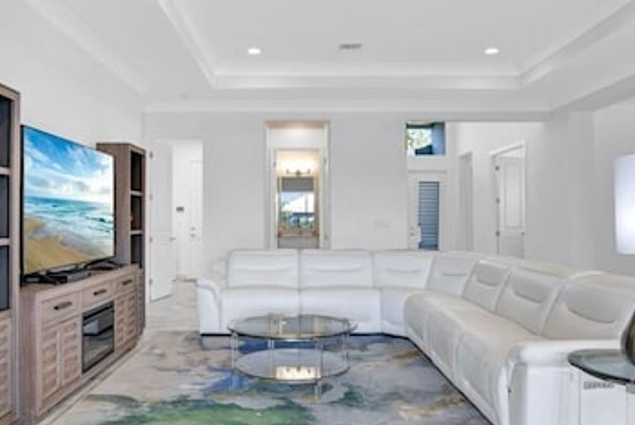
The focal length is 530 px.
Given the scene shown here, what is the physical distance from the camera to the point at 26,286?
331cm

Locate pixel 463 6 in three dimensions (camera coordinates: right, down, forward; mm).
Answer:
(1216, -1716, 4538)

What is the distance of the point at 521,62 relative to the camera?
6.28 meters

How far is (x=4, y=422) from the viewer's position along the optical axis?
111 inches

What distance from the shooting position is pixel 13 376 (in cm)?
291

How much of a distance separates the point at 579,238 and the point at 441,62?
3.09 m

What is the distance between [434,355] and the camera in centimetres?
398

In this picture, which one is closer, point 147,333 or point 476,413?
point 476,413

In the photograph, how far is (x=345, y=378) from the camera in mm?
3817

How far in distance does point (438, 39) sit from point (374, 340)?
9.92 feet

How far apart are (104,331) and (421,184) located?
8186mm

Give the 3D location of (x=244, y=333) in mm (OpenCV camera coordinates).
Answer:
(-511, 837, 3648)

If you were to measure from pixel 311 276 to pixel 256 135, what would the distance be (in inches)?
98.9

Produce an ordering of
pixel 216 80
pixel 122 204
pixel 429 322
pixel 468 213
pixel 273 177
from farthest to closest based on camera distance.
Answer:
pixel 468 213
pixel 273 177
pixel 216 80
pixel 122 204
pixel 429 322

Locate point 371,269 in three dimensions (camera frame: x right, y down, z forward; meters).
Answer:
(0.57, 0.62, 5.69)

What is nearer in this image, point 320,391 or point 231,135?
point 320,391

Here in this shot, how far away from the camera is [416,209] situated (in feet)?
36.3

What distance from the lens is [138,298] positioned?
4981 mm

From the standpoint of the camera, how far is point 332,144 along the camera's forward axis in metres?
7.33

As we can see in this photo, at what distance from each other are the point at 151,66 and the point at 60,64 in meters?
1.25

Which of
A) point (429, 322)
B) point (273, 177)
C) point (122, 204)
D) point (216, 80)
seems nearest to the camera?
point (429, 322)

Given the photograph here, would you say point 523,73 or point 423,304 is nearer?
point 423,304

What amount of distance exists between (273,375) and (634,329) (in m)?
2.12
